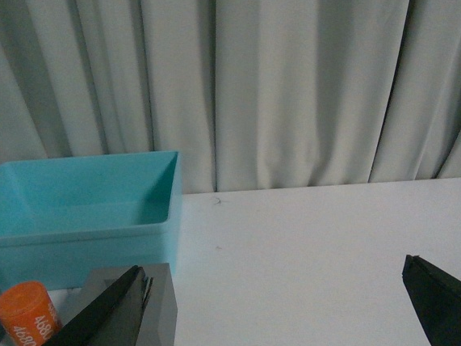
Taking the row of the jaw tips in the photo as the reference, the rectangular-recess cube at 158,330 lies below it.
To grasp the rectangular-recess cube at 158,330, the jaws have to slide left.
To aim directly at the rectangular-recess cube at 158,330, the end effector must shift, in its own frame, down.
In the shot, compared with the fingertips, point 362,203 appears higher.
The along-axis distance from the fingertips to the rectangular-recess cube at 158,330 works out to 4.7 in.
